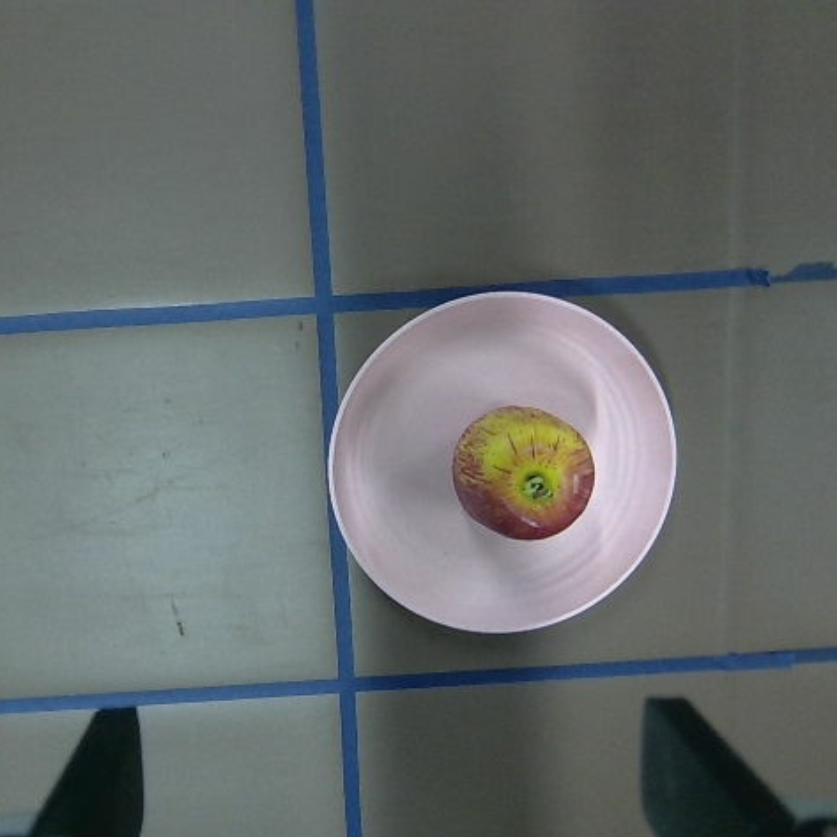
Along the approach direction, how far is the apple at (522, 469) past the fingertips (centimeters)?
Estimated 26.4 cm.
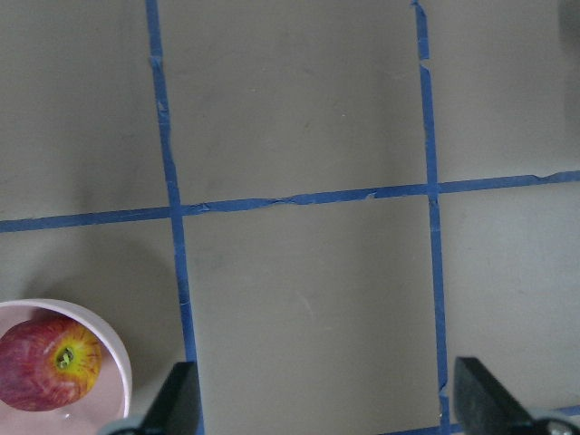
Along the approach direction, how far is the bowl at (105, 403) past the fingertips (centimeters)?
Estimated 20.9 cm.
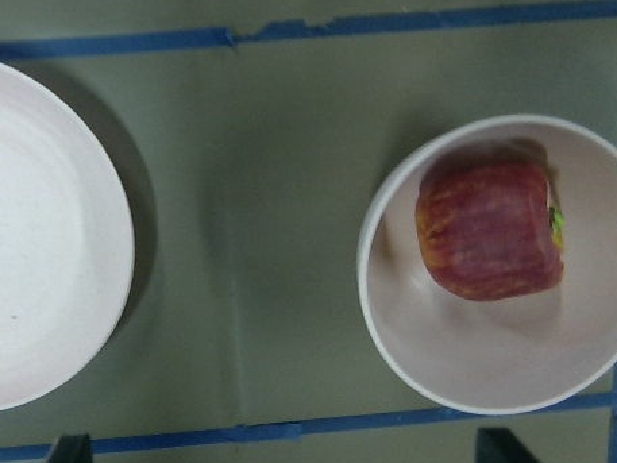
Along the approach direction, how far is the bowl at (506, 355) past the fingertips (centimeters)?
Estimated 19.0 cm.
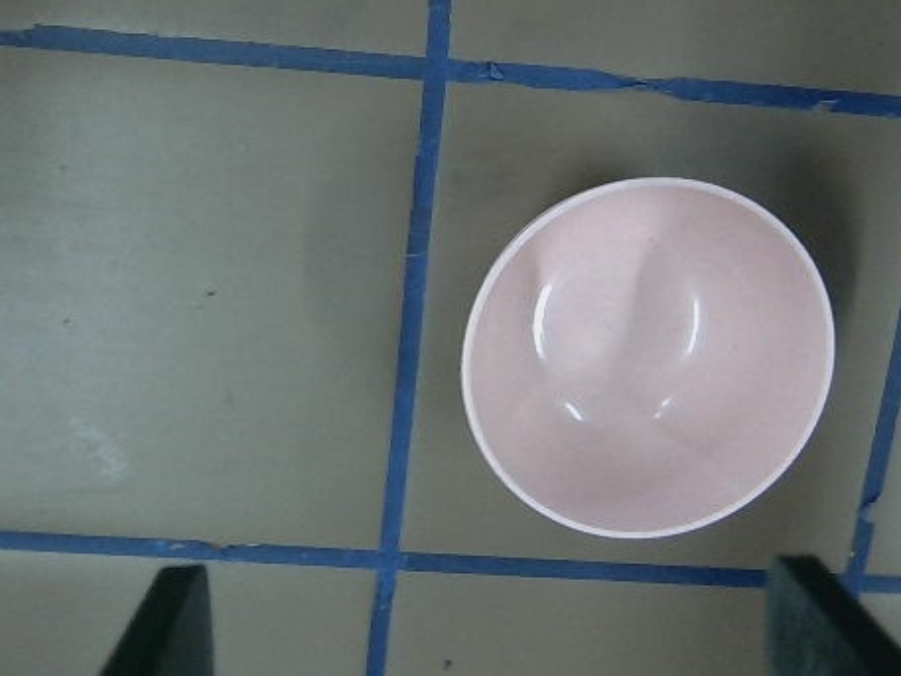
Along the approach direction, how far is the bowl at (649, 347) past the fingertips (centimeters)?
Estimated 26.5 cm.
